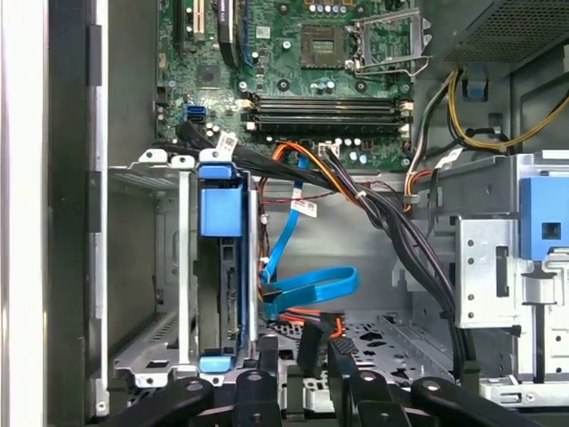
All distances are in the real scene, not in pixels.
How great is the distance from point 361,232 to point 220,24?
0.741ft

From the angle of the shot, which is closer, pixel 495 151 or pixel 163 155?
pixel 163 155

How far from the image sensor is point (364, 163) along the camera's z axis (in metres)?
0.337

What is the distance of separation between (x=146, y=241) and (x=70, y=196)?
0.144 meters

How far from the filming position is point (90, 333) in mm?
180

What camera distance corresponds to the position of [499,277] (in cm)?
19.6

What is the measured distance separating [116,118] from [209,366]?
0.164 meters

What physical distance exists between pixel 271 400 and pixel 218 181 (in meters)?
0.127

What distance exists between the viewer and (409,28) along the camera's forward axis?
1.083ft

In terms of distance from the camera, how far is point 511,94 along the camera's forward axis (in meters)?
0.355

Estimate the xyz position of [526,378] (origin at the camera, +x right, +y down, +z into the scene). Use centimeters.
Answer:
(14.0, 9.2, 20.0)

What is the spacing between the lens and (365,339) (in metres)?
0.299

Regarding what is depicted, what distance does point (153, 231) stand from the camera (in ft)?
1.111

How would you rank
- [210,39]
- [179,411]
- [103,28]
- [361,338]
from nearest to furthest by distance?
[179,411]
[103,28]
[361,338]
[210,39]

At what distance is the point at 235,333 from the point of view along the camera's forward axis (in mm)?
201

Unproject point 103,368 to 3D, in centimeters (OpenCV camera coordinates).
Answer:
(-9.4, 7.8, 18.2)

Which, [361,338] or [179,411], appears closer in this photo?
[179,411]

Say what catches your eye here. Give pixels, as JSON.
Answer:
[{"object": "blue SATA cable", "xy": [307, 288]}]
